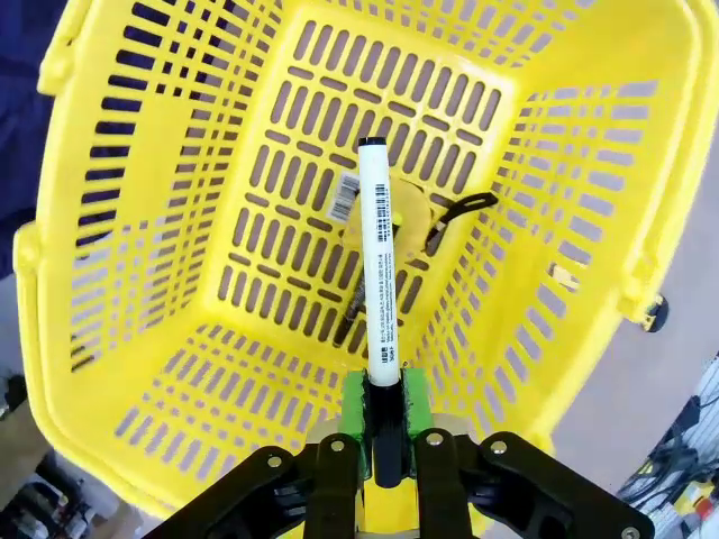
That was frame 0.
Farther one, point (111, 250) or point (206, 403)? Point (206, 403).
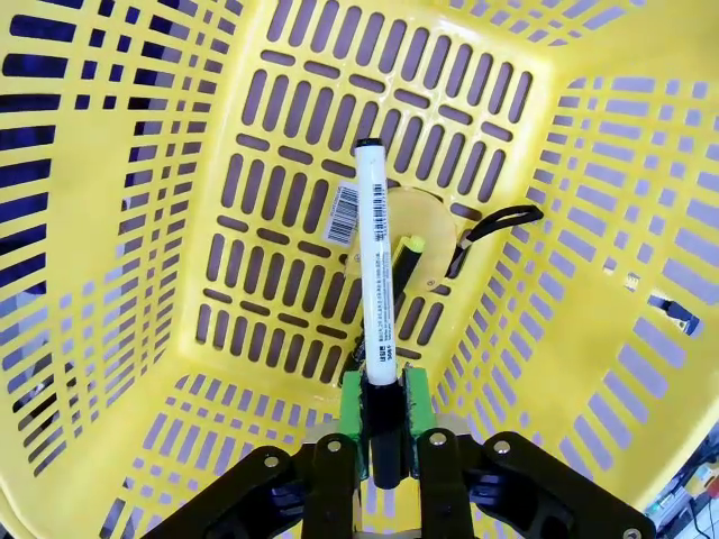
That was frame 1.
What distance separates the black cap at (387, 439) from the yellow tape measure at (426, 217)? 13.2 centimetres.
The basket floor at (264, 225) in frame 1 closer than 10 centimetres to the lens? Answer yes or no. No.
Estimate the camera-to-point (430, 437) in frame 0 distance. 10.2 centimetres.
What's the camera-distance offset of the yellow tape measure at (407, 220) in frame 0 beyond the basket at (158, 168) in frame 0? 7.3 centimetres.
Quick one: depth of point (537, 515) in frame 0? 8.0 centimetres.
